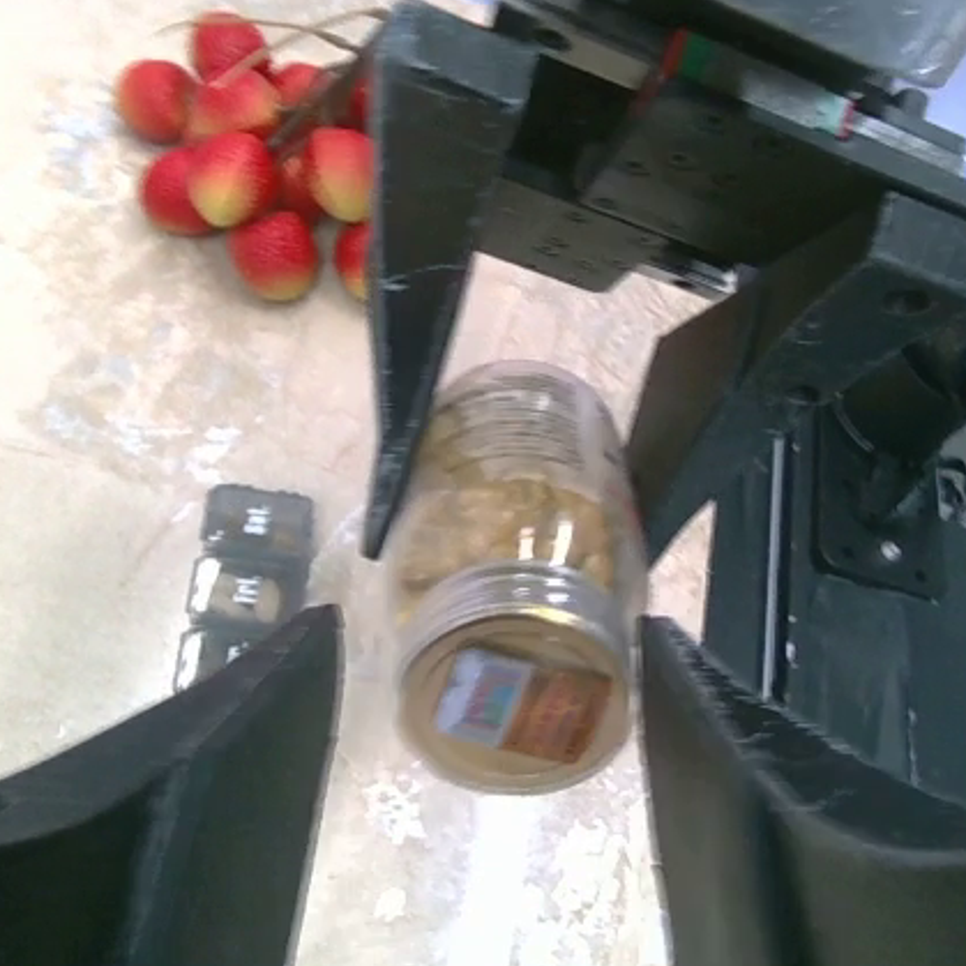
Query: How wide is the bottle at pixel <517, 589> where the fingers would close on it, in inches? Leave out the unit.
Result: 1.9
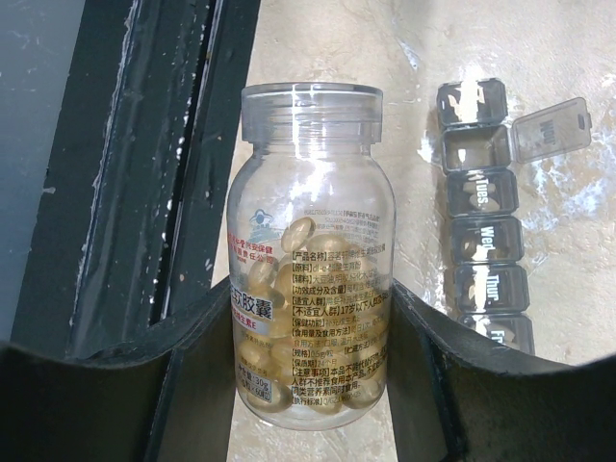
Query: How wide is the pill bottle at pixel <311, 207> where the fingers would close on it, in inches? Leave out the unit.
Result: 1.8
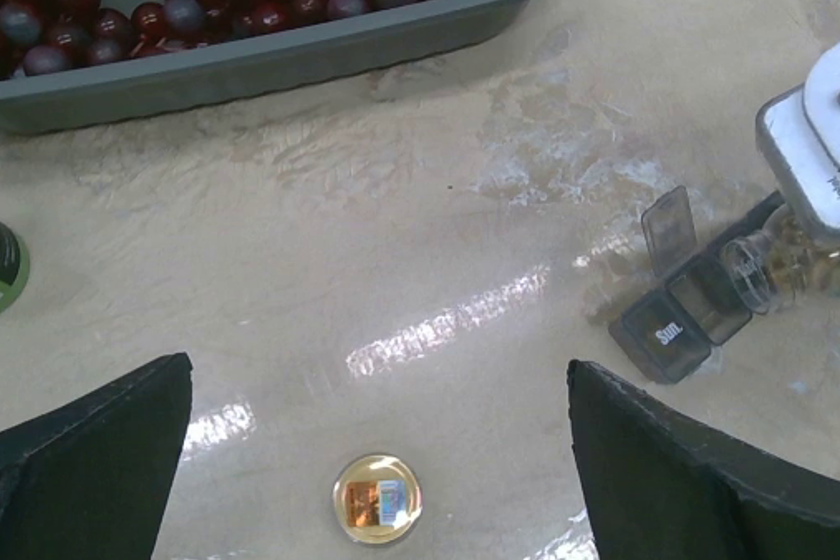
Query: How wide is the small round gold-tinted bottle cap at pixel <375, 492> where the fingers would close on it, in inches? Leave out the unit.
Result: 1.4
